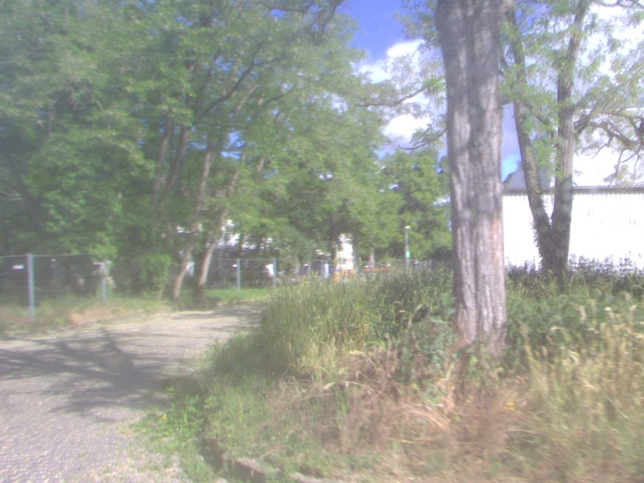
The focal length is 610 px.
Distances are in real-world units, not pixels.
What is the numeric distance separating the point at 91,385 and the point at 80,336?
22.1ft

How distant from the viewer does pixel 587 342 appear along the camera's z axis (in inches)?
189

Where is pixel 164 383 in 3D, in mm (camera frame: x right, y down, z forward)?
(-2171, 1931, 8986)

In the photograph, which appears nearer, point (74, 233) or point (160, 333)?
point (160, 333)

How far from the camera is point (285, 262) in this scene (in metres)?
35.6

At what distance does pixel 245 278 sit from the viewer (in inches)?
1484

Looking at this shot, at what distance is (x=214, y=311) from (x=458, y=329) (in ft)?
60.6

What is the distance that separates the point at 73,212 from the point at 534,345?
1916 centimetres

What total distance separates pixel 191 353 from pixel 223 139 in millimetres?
14446

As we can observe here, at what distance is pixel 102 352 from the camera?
40.7 ft

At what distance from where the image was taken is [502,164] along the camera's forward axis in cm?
493

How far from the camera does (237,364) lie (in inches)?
308

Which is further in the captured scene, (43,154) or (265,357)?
(43,154)

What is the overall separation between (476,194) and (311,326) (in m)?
3.25

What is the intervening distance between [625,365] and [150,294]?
21827 mm

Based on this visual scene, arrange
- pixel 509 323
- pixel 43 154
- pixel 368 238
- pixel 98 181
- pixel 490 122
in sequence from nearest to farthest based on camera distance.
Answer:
pixel 490 122
pixel 509 323
pixel 43 154
pixel 98 181
pixel 368 238

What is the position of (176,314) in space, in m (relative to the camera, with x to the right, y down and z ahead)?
(-4.86, 2.43, 21.85)

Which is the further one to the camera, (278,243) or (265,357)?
(278,243)

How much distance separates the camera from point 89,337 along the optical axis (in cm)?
1496

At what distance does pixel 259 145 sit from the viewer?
21856 millimetres

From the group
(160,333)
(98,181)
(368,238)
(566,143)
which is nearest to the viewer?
(566,143)

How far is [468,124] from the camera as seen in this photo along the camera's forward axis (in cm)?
497

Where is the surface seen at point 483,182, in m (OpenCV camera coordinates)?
(1.34, -0.47, 4.95)
